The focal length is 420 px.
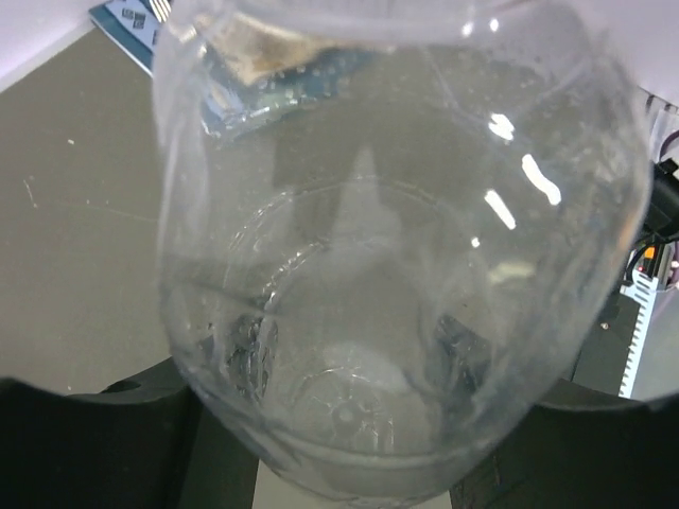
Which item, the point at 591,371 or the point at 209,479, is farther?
the point at 591,371

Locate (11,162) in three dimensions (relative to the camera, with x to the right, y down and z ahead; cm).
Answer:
(-39.0, -10.8, 47.9)

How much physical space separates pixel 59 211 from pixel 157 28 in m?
0.309

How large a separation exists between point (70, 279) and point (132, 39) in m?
0.358

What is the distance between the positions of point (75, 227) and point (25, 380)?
16.4 centimetres

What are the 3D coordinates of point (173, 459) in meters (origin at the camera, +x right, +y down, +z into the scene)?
(-0.026, 0.031, 0.063)

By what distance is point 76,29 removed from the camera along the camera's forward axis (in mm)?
575

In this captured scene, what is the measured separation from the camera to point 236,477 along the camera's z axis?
96 millimetres

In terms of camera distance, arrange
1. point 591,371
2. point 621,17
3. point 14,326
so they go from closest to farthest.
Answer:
point 14,326 → point 591,371 → point 621,17

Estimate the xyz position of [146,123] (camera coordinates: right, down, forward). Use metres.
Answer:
(-0.253, -0.168, 0.525)

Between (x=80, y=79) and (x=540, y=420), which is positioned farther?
(x=80, y=79)

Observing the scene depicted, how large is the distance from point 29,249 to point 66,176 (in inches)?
3.79

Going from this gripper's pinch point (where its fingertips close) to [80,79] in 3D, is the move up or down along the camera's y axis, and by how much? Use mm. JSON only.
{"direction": "up", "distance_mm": 252}

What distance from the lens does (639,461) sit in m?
0.041

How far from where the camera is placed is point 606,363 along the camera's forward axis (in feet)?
1.552

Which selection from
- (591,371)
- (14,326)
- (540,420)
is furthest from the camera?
(591,371)

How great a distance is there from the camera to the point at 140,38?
1.895 ft

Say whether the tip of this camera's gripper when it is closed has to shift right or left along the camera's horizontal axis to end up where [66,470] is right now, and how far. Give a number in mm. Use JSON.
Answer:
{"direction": "left", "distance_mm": 31}

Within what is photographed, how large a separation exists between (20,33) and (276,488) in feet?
2.087

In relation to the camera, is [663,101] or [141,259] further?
[663,101]

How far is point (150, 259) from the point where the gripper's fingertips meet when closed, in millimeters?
373

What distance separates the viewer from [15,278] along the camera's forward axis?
16.78 inches

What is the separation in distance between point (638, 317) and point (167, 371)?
1.900ft

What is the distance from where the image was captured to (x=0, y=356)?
1.294 ft

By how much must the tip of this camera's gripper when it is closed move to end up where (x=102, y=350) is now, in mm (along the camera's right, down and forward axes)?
(-243, 76, 260)

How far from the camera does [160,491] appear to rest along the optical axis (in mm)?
65

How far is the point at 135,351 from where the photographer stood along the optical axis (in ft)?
1.356
